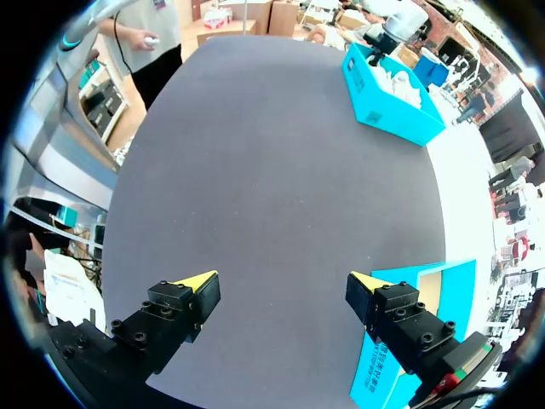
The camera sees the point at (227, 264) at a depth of 12in.
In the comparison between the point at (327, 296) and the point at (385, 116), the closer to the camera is the point at (327, 296).
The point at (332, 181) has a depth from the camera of 15in.
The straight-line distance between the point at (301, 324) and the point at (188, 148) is 18in.
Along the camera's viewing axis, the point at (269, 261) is 13in out.
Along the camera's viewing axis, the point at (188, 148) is 14in out.
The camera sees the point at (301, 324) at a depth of 12in.
